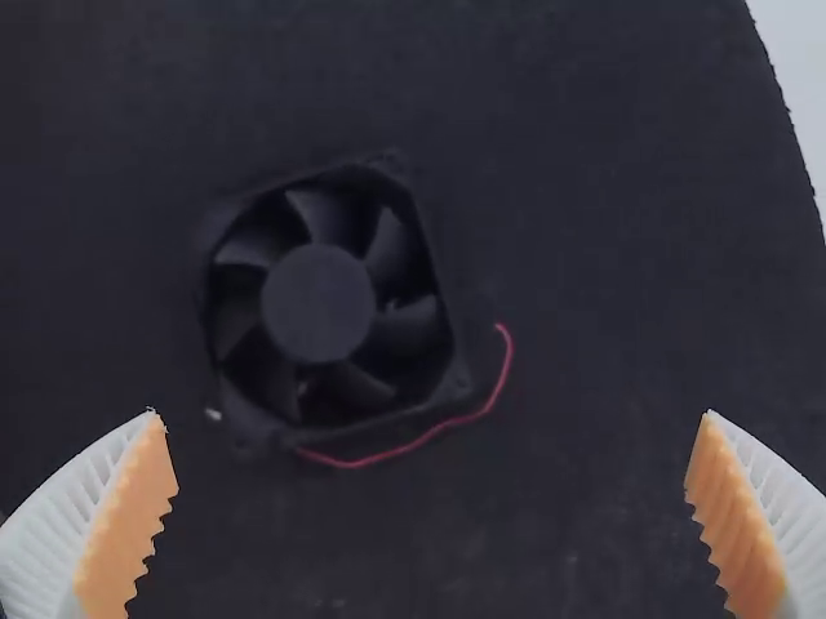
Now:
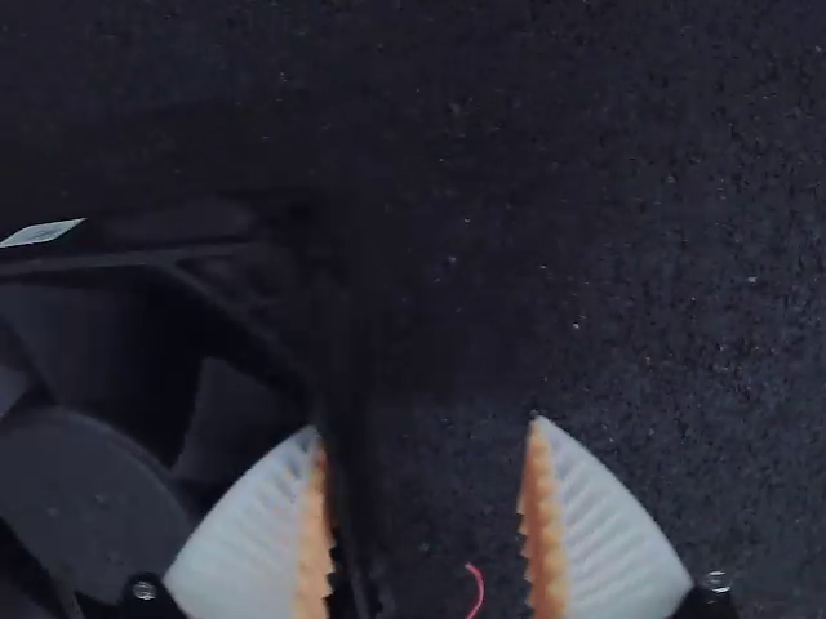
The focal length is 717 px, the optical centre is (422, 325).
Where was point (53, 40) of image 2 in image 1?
[302, 115]
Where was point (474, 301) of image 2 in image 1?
[497, 201]
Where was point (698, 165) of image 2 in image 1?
[574, 133]
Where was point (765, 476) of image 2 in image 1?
[659, 271]
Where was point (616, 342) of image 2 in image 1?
[559, 210]
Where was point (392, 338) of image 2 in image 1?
[467, 222]
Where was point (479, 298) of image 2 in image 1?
[499, 199]
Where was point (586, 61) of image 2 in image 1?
[521, 103]
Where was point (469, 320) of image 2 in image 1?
[496, 209]
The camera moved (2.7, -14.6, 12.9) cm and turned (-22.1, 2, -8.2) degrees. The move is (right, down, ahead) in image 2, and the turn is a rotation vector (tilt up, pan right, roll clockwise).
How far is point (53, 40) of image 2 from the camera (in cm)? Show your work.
In image 1: (302, 115)
Lens distortion: too large to triangulate
Depth by eye: about 10.0 cm
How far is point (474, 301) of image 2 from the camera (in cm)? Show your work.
In image 1: (497, 201)
Lens distortion: small
Without the rotation = (497, 201) rotated by (22.1, -2, 8.2) degrees = (523, -106)
Shift in y = -106 - 301 = -407 px
Pixels from centre = -106 - 325 = -431 px
Depth = (focal length * move down - pixels from centre * move ahead) / shift = (717 * (-14.6) - (-431) * 12.9) / (-407) = (-10468.2 - (-5559.9)) / (-407) = -4908.3 / (-407) = 12.1 cm
